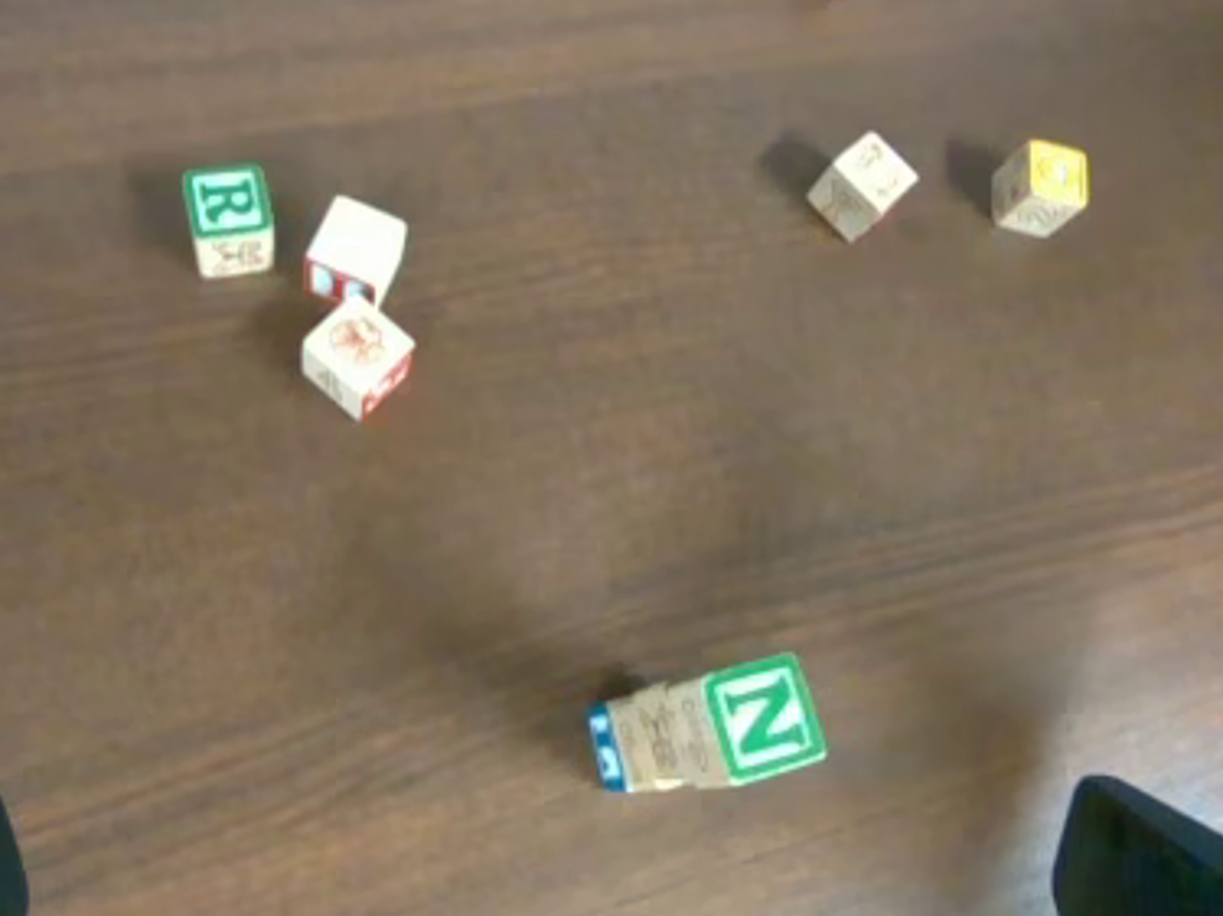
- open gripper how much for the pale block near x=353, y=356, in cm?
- 3.6 centimetres
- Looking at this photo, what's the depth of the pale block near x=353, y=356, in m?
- 0.393 metres
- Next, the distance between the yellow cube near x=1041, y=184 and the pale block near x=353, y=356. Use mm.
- 332 millimetres
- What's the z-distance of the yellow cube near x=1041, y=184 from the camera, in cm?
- 49.4 centimetres
